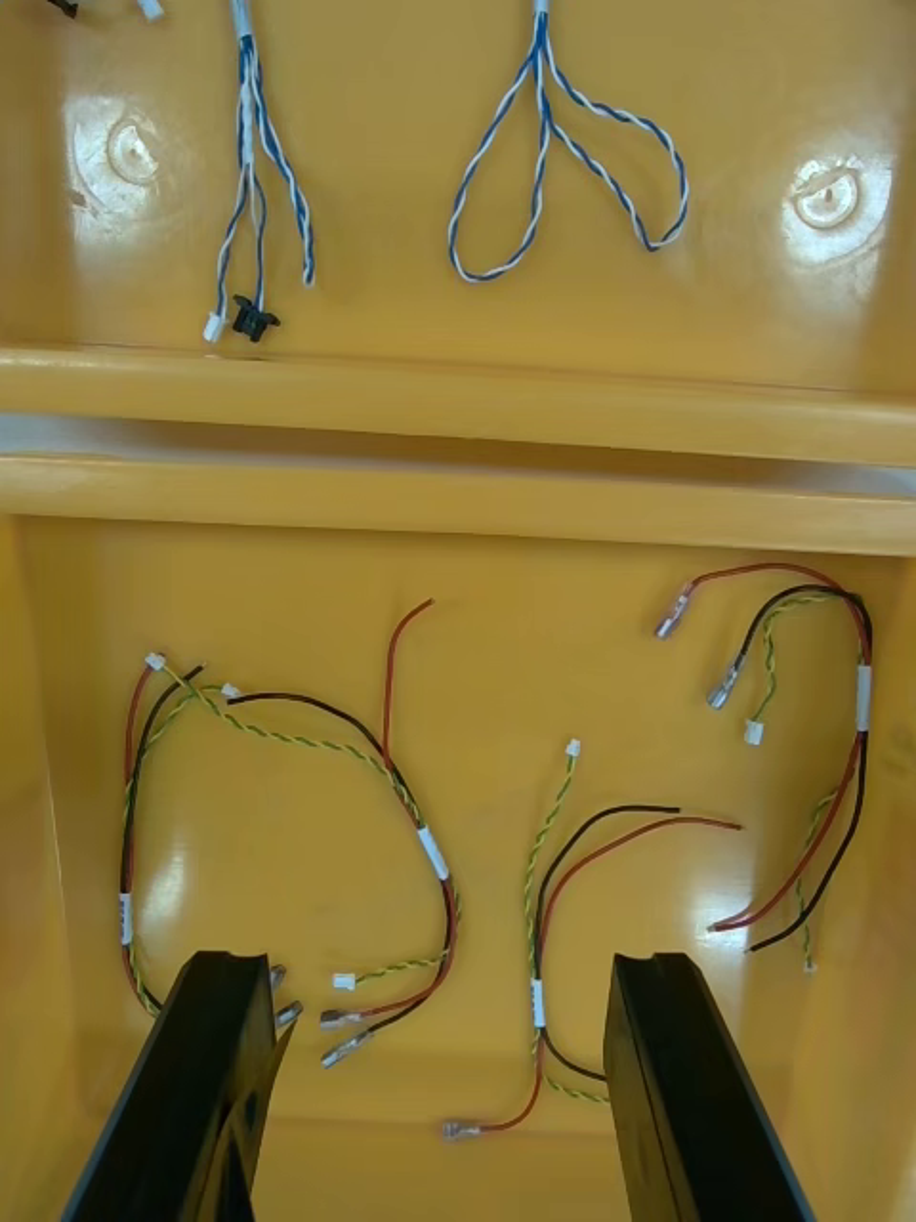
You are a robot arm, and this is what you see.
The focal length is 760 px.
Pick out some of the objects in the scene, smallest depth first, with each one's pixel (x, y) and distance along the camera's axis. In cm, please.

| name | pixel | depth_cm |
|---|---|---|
| blue white twisted cable | [541, 56] | 21.3 |
| blue white twisted cable | [252, 115] | 21.6 |

